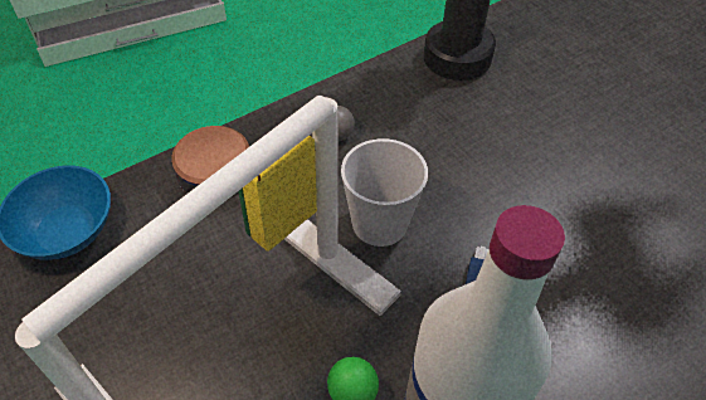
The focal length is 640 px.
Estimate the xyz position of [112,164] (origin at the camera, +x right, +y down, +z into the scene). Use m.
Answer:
(-0.723, -0.108, 1.873)

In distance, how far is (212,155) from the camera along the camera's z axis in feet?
2.220

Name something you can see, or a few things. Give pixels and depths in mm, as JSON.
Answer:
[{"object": "can", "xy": [205, 154], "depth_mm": 678}, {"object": "bowl", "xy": [54, 213], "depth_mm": 664}, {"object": "sponge", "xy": [281, 196], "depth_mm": 498}, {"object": "bottle", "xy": [481, 356], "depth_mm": 353}]

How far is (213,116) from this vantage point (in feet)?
6.565

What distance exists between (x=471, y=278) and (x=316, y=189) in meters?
0.178

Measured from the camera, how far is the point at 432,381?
1.261ft

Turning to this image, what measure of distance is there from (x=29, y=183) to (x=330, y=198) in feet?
1.101

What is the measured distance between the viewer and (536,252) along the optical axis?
293 mm

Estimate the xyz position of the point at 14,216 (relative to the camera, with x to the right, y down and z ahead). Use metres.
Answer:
(-0.350, 0.018, 0.636)

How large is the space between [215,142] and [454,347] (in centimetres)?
41.1

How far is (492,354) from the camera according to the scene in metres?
0.350

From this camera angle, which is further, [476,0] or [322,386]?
[476,0]

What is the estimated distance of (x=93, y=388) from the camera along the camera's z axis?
0.433 metres

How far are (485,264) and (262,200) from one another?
20.7cm

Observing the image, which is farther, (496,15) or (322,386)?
(496,15)

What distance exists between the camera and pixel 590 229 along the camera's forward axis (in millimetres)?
672

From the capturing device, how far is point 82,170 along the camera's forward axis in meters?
0.656
